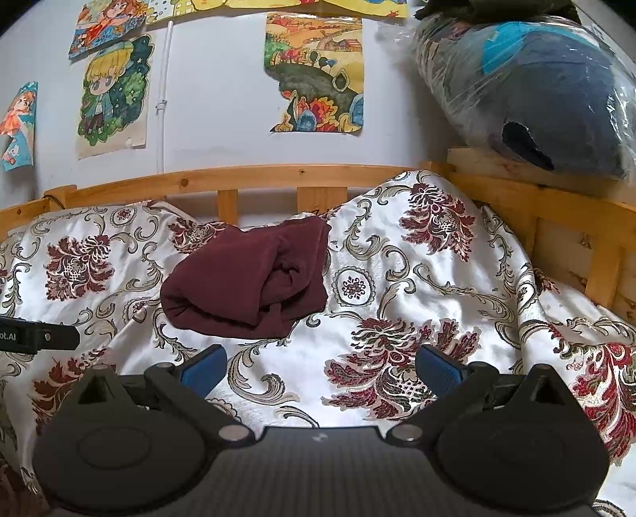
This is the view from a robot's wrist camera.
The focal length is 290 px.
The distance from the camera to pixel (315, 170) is 66 cm.
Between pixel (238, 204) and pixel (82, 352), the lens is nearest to pixel (82, 352).
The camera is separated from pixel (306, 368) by 30 cm.
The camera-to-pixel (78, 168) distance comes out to 62 cm.
